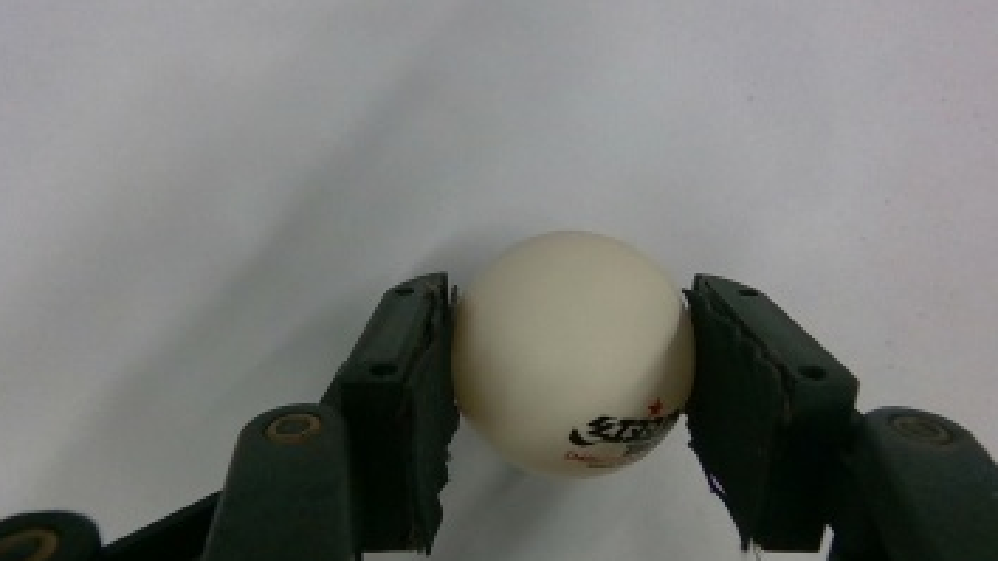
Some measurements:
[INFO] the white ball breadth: 3.2 centimeters
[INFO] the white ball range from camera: 7.6 centimeters
